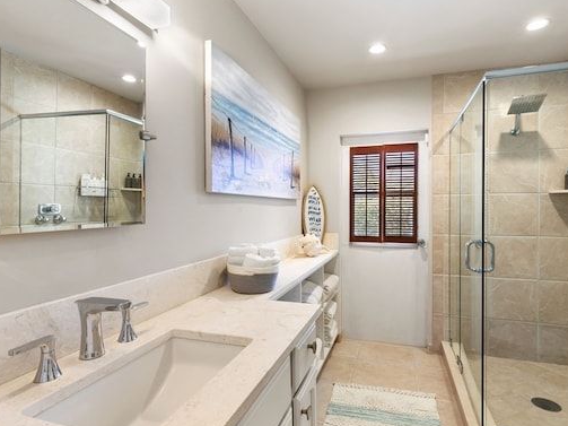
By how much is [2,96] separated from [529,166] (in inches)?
116

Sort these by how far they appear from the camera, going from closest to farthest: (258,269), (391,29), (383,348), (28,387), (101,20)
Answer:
1. (28,387)
2. (101,20)
3. (258,269)
4. (391,29)
5. (383,348)

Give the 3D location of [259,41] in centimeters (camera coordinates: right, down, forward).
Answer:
(-17, -117, 220)

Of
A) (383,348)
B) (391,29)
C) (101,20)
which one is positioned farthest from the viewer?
(383,348)

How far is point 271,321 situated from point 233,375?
0.37 meters

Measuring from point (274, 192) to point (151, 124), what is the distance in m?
1.20

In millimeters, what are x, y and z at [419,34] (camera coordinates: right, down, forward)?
(942, -1238, 2206)

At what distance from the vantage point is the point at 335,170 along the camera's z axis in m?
3.20

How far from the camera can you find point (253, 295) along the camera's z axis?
1.50m

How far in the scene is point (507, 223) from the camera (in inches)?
93.2

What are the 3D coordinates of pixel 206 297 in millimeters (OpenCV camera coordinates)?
(-348, 380, 1476)

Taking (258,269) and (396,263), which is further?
(396,263)

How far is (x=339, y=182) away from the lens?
10.5 feet

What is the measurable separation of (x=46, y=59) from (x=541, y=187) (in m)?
2.95

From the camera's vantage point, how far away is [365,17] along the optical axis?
6.59 ft

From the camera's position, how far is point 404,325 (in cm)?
304

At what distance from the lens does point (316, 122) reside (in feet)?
10.7

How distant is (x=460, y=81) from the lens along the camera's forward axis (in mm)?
2803

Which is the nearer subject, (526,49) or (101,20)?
(101,20)

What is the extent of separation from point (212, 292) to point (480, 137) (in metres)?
1.96

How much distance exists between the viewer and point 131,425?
90cm

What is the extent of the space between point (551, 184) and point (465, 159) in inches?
24.3

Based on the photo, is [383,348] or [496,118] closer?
[496,118]
